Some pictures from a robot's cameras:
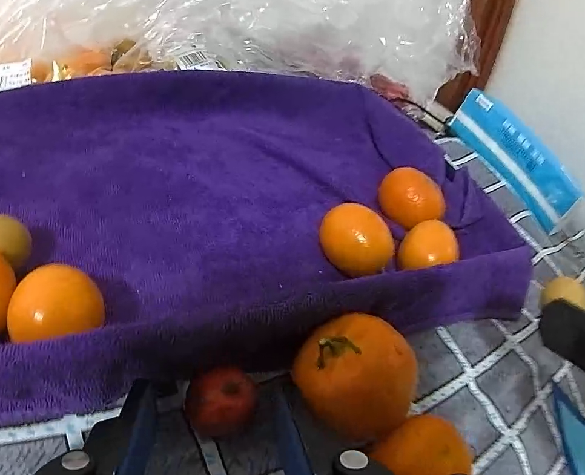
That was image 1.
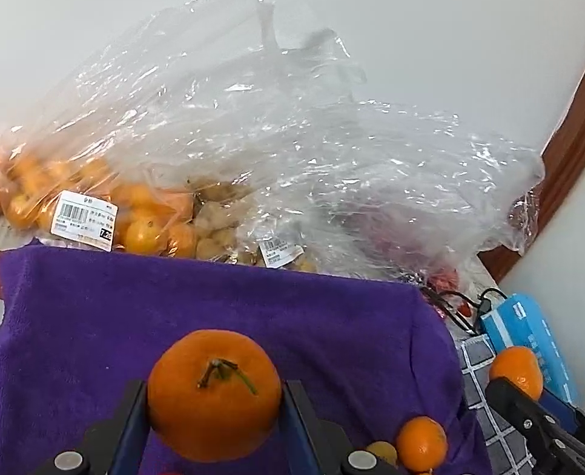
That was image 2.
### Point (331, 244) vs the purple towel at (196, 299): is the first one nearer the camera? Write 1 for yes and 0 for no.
0

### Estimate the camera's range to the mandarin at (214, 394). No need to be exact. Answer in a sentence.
Its depth is about 9 cm.

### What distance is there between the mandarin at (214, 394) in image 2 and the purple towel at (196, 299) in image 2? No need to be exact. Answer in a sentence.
It comes to 17 cm.

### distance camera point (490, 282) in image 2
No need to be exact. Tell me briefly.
Approximately 53 cm.

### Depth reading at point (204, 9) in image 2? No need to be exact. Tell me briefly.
Roughly 20 cm.

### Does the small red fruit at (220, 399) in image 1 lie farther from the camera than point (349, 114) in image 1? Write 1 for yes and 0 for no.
0

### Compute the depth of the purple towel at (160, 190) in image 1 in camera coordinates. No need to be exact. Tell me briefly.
Maybe 19 cm.

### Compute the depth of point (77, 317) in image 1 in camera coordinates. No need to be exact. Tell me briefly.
Somewhere near 10 cm.

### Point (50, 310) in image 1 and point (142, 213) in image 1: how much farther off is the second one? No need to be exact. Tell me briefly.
8 cm behind.

